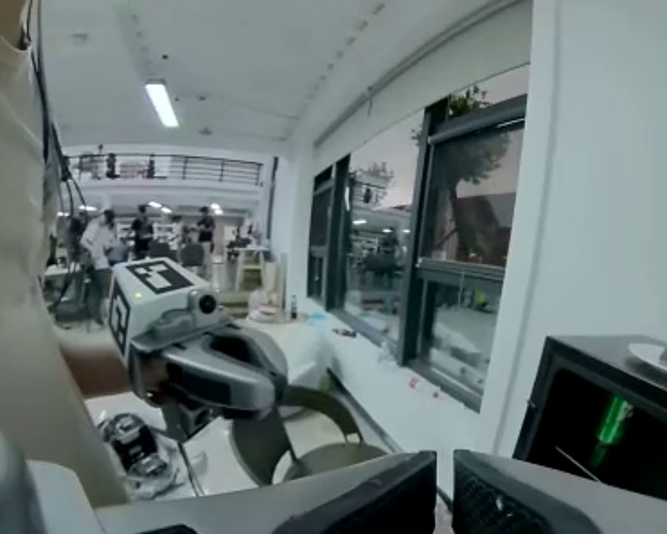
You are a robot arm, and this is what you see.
Query: Find the distance between the surface at [222, 240] and the camera.
Result: About 5.28 m.
Query: Between the surface at [265, 195] and the surface at [222, 240], what's the distance?
Result: About 1.14 m.
Query: What is the distance between the camera and the surface at [606, 281]?
Result: About 0.44 m.
Query: Which one is more in the foreground, the surface at [367, 486] or the surface at [241, 186]?
Result: The surface at [367, 486].
Query: Range to the surface at [635, 396]?
Result: About 0.14 m.
Query: Compute the depth of the surface at [475, 347] in camera coordinates.
Result: About 1.30 m.
